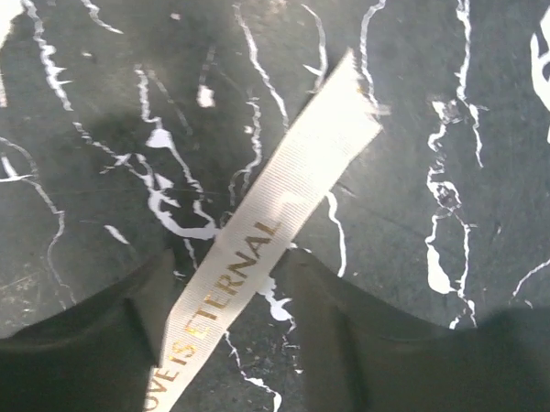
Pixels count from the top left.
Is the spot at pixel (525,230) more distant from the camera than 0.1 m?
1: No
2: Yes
2: Yes
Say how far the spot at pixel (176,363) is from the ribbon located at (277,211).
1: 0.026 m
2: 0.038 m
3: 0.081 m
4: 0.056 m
3: 0.081 m
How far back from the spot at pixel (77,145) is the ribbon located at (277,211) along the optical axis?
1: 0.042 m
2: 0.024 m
2: 0.024 m
